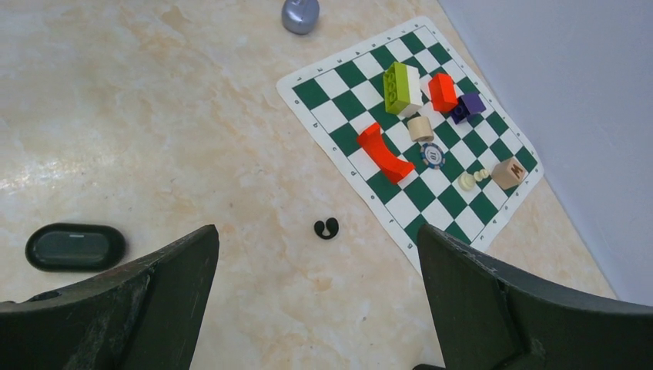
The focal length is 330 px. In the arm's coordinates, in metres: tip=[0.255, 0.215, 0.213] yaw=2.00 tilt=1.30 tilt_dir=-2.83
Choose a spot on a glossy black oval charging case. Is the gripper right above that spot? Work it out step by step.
Glossy black oval charging case: pixel (68, 247)
Going straight down, the gripper lands at: (241, 285)
Offset right in the picture ≈ -0.140 m
Offset up in the picture ≈ 0.020 m
Picture right, in the arm's axes = (cos(yaw), sin(yaw)) = (cos(2.00), sin(2.00)) = (-0.416, 0.909)
Picture up, in the arm's axes = (-sin(yaw), cos(yaw)) = (-0.909, -0.416)
Move = offset right · picture right + offset up · picture up = -0.140 · (-0.416, 0.909) + 0.020 · (-0.909, -0.416) = (0.040, -0.136) m
New position = tip + move = (0.255, 0.215) + (0.040, -0.136) = (0.295, 0.079) m
Distance to move = √(0.040² + (-0.136)²) = 0.142 m
Lined up (within 0.02 m)? 0.142 ≥ 0.02, so no
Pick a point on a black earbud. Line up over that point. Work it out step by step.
Black earbud: pixel (332, 223)
Going straight down, the gripper lands at: (241, 285)
Offset right in the picture ≈ 0.089 m
Offset up in the picture ≈ 0.069 m
Picture right, in the arm's axes = (cos(yaw), sin(yaw)) = (cos(2.00), sin(2.00)) = (-0.416, 0.909)
Picture up, in the arm's axes = (-sin(yaw), cos(yaw)) = (-0.909, -0.416)
Move = offset right · picture right + offset up · picture up = 0.089 · (-0.416, 0.909) + 0.069 · (-0.909, -0.416) = (-0.100, 0.052) m
New position = tip + move = (0.255, 0.215) + (-0.100, 0.052) = (0.155, 0.267) m
Distance to move = √((-0.100)² + 0.052²) = 0.113 m
Lined up before the move (within 0.02 m)? 0.113 ≥ 0.02, so no
